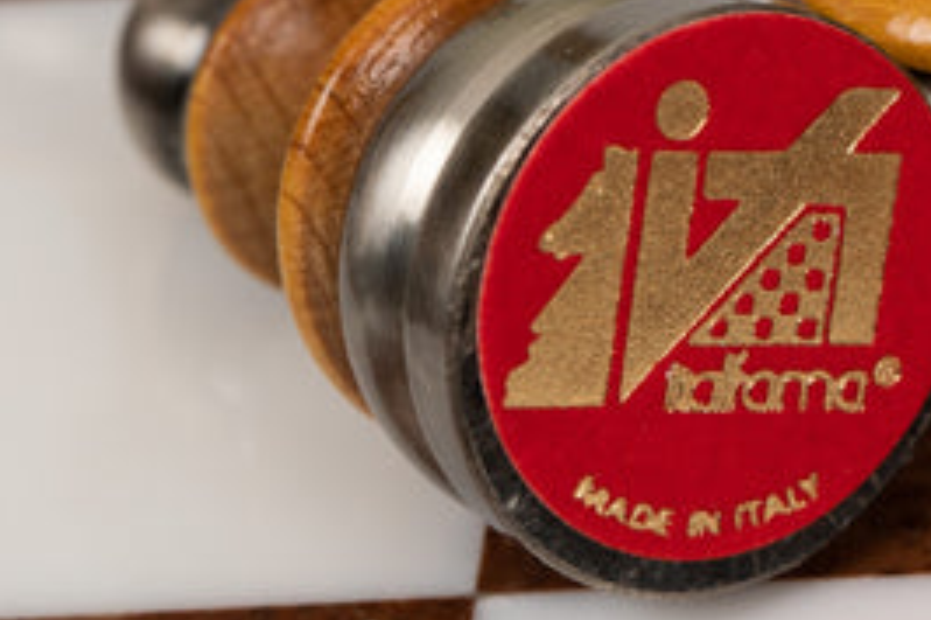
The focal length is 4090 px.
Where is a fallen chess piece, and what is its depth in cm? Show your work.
Pixel: (575, 232)
Opposite edges: (141, 1), (925, 422)
Span in the image = √((925 - 141)² + (422 - 1)²) = 890 px
Physical span ≈ 4.3 cm
Distance = focal length × physical span / span in the image = 4090 × 4.3 / 890 = 19.8 cm
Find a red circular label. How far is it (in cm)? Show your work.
Pixel: (722, 285)
Opposite edges: (596, 537), (841, 33)
Span in the image = √((841 - 596)² + (537 - 33)²) = 560 px
Physical span ≈ 2.7 cm
Distance = focal length × physical span / span in the image = 4090 × 2.7 / 560 = 19.7 cm
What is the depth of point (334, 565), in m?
0.211
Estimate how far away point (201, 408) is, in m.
0.223
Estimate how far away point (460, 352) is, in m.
0.191
